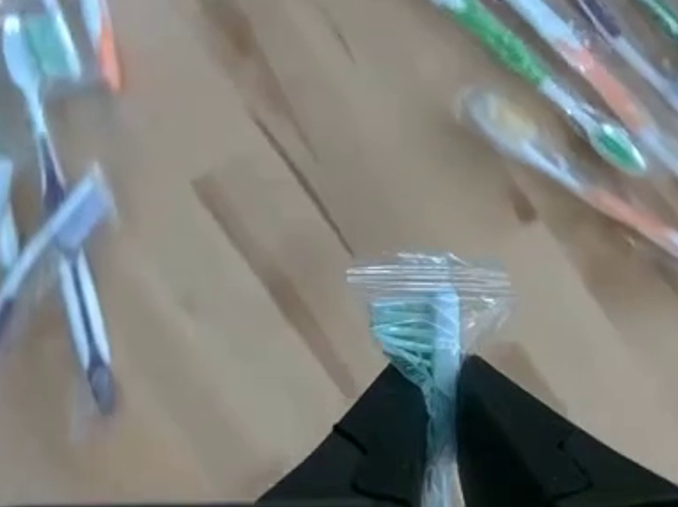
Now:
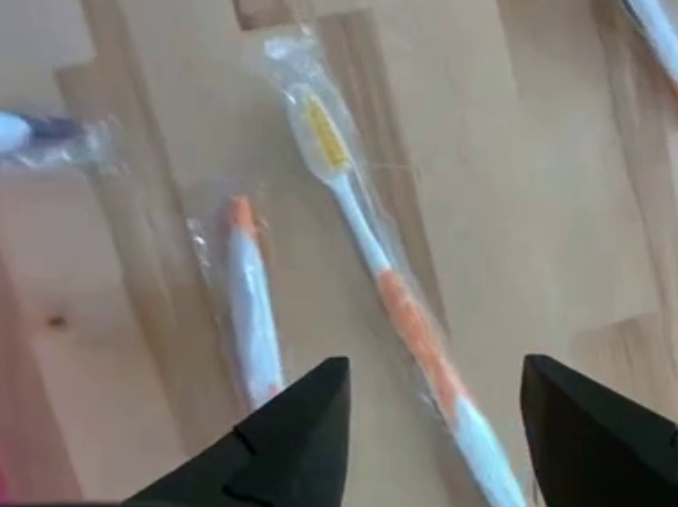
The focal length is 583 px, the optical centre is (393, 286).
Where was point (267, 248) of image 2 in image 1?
hidden
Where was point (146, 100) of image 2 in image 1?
hidden
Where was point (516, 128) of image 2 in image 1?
[632, 365]
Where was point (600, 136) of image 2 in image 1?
out of view
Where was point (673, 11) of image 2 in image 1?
out of view
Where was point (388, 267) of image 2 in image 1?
hidden
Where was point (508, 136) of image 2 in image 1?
[628, 372]
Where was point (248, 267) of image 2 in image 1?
out of view
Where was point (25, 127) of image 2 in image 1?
hidden
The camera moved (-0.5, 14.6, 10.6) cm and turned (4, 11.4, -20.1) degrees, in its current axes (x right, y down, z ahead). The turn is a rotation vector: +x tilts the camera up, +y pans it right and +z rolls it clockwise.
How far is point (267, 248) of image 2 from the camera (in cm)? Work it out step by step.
Same point in image 1: hidden, so can't triangulate
Depth: about 18.9 cm
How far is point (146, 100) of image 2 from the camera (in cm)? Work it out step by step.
Same point in image 1: hidden, so can't triangulate
Depth: about 17.8 cm
